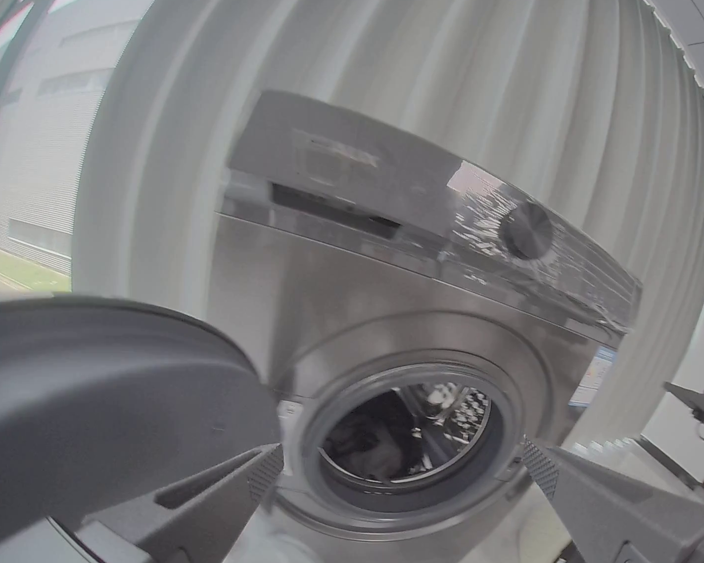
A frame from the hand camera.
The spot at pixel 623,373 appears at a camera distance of 33.5 in.
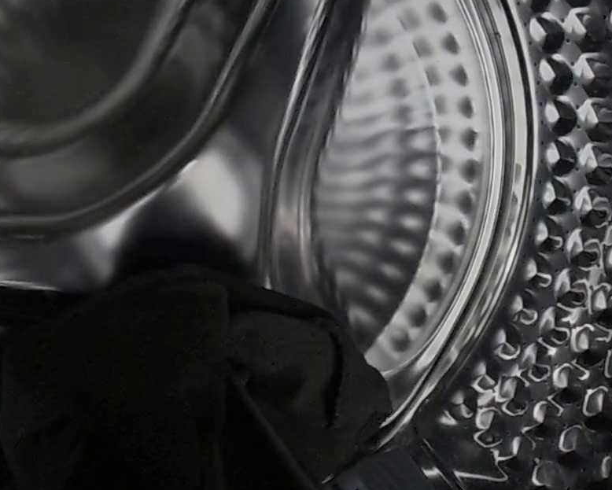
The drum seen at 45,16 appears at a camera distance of 6.2 in.
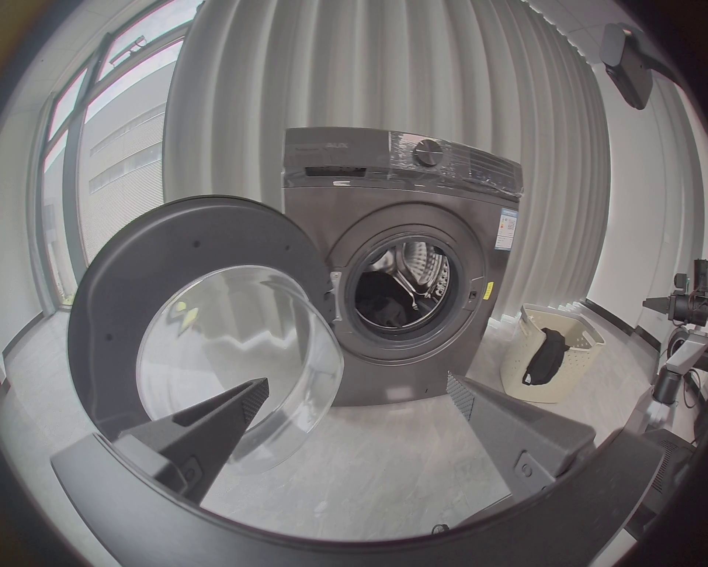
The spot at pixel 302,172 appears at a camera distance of 13.4 in.
